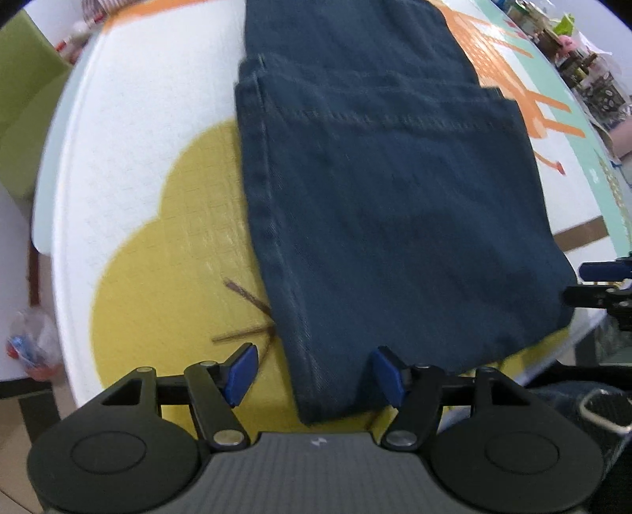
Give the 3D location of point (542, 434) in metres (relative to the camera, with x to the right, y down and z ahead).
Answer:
(0.050, 0.035, 0.046)

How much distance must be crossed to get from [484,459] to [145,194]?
0.21 metres

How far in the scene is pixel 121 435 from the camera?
4.8 cm

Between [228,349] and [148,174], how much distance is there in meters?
0.13

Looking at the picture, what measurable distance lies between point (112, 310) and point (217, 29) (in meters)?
0.27

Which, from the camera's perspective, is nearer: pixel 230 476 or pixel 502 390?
pixel 230 476

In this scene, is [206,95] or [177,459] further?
[206,95]

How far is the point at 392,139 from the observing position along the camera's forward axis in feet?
0.63

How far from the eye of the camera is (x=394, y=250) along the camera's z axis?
6.96 inches

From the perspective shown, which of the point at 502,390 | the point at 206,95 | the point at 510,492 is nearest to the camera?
the point at 510,492

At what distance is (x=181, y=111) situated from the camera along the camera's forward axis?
183 mm

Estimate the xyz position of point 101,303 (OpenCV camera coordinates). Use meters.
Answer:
(-0.140, 0.016, 0.154)

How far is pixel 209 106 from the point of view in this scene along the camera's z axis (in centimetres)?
18.6

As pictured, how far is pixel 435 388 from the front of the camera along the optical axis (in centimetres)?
7.9

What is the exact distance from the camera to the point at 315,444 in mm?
53

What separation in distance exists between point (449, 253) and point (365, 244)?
61 millimetres

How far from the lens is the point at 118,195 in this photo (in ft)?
0.54

